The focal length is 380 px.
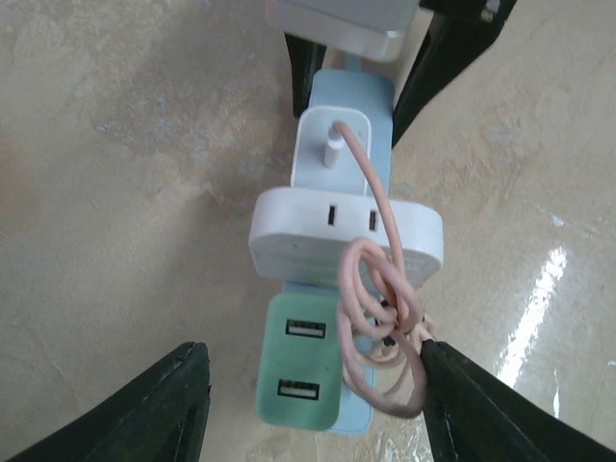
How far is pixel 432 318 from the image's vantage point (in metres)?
0.190

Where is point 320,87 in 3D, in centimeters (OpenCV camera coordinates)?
(0.6, -7.6, 19.5)

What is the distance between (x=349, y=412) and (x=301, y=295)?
61mm

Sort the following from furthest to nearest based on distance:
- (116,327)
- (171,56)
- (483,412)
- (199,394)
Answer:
(171,56) → (116,327) → (199,394) → (483,412)

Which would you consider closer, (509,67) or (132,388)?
(132,388)

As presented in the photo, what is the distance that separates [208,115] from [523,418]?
209 mm

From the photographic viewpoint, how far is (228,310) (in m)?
0.189

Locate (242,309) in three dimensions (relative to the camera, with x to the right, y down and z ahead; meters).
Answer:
(-0.034, 0.039, 0.189)

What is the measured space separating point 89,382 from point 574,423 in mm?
234

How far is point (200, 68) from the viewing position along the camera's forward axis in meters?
0.228

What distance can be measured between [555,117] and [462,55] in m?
0.113

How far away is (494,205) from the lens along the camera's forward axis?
209 millimetres

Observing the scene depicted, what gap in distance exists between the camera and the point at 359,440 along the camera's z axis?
0.572 ft

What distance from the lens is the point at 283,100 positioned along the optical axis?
224mm

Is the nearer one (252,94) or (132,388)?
(132,388)

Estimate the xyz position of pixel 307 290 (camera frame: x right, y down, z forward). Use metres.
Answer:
(-0.001, 0.022, 0.141)

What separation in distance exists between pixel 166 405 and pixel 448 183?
0.612 ft

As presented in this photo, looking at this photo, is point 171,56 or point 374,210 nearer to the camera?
point 374,210

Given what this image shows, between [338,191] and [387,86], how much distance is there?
0.093m

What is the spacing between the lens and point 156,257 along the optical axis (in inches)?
7.69

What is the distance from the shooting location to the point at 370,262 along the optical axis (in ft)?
0.299

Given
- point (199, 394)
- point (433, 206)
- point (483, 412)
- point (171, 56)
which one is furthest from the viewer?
point (171, 56)

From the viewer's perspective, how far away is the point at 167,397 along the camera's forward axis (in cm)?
7.1
